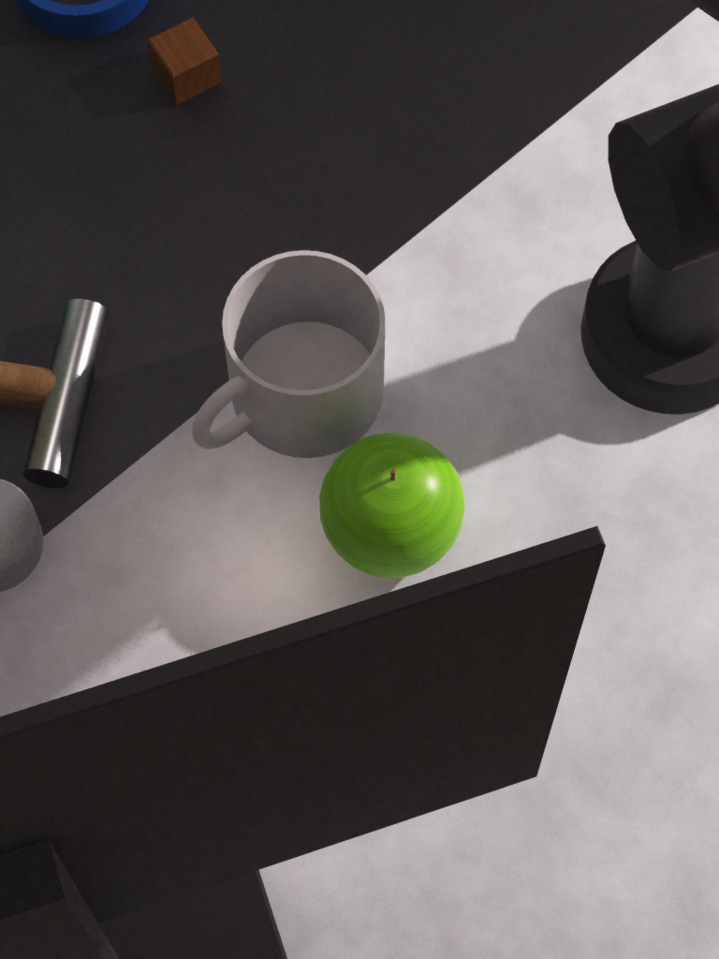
Q1. What's the z-distance of the surface at (292,387) from the camera, in m? Number only.
A1. 1.20

Q2. What's the z-distance of the cube seen at (184,60) from the camera, in m? Number only.
A2. 1.26

Q3. What's the z-distance of the mug seen at (301,347) from the camera, in m? Number only.
A3. 1.21

Q4. What's the z-distance of the surface at (321,354) from the camera, in m? Number only.
A4. 1.21

Q5. What's the z-distance of the surface at (466,818) from the camera, in m? Number only.
A5. 1.11

Q6. What's the z-distance of the surface at (245,411) from the camera, in m? Number only.
A6. 1.17

Q7. What's the depth of the surface at (556,792) in this frame, in m? Number only.
A7. 1.11

Q8. What's the spatial distance between the mug seen at (301,347) and the cube seen at (184,60), in m? Number only.
A8. 0.20

